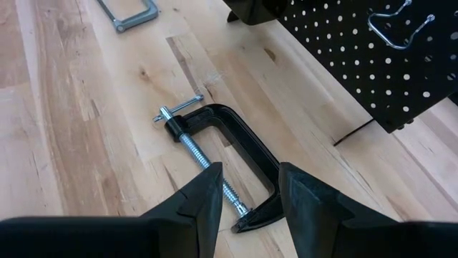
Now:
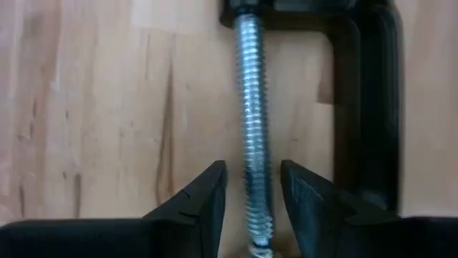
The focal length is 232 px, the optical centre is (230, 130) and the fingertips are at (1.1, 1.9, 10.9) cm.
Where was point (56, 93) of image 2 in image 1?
[125, 203]
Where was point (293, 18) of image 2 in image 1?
[197, 127]
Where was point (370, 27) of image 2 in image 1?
[223, 115]
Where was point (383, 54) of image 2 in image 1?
[234, 120]
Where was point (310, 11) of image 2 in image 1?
[201, 122]
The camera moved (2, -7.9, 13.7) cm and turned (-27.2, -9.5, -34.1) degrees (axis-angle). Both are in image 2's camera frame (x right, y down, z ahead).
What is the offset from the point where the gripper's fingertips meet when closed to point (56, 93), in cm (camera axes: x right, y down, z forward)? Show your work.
Same point in image 1: (125, 203)
Lens distortion: small
Corrected for the turn = (125, 203) rotated by (27.2, 9.5, 34.1) degrees = (175, 38)
Shift in x = 175 − 56 = 119 px
Pixels from centre = 175 − 230 = -55 px
Depth = (focal length × move right − pixels from centre × move ahead) / shift = (232 × 2 − (-55) × 13.7) / 119 = (464 − (-753.5)) / 119 = 1217.5 / 119 = 10.2 cm
Right of the camera = (x − centre x) × depth / focal length = (56 − 230) × 10.2 / 232 = -7.6 cm
Down from the camera = (y − centre y) × depth / focal length = (93 − 130) × 10.2 / 232 = -1.6 cm
From the fingertips = (right, down, depth) − fingertips = (-7.6, -1.6, 10.2) − (1.1, 1.9, 10.9) = (-8.7, -3.5, -0.7) cm
If I closed now, would that point be between the fingertips? no
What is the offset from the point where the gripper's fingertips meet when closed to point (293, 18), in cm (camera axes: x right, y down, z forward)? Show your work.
Same point in image 1: (197, 127)
Lens distortion: small
Corrected for the turn = (197, 127) rotated by (27.2, 9.5, 34.1) degrees = (276, 5)
Shift in x = 276 − 293 = -17 px
Pixels from centre = 276 − 230 = 46 px
Depth = (focal length × move right − pixels from centre × move ahead) / shift = (232 × 2 − 46 × 13.7) / (-17) = (464 − 630.2) / (-17) = -166.2 / (-17) = 9.8 cm
Right of the camera = (x − centre x) × depth / focal length = (293 − 230) × 9.8 / 232 = 2.7 cm
Down from the camera = (y − centre y) × depth / focal length = (18 − 130) × 9.8 / 232 = -4.7 cm
From the fingertips = (right, down, depth) − fingertips = (2.7, -4.7, 9.8) − (1.1, 1.9, 10.9) = (1.6, -6.6, -1.1) cm
If I closed now, would that point be between the fingertips? no
